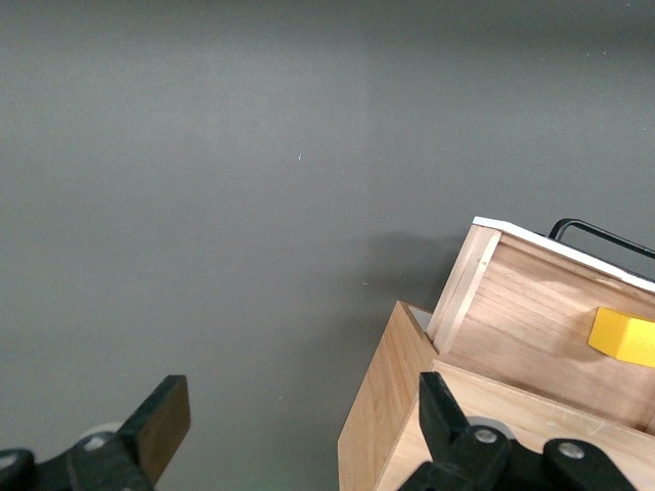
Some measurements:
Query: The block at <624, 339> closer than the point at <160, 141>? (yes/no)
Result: yes
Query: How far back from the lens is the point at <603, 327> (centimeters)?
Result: 44.7 centimeters
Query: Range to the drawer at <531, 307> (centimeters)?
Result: 46.4 centimeters
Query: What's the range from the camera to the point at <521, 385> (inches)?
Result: 18.9 inches
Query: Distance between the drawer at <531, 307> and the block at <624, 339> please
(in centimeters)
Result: 9.4 centimeters
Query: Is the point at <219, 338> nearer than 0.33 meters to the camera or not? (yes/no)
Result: no
